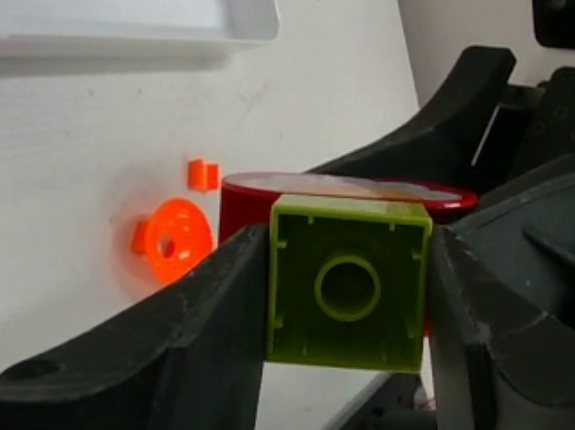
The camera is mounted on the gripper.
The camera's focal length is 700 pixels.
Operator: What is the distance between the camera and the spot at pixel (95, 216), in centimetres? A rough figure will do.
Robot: 35 cm
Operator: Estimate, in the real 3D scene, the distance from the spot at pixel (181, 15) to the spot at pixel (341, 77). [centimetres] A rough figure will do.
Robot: 20 cm
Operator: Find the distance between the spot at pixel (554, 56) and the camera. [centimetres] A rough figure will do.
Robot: 27 cm
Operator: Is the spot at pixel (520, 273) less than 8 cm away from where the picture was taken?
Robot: nope
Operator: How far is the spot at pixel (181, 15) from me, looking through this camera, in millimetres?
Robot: 414 mm
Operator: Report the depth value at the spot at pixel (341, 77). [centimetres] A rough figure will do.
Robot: 58 cm
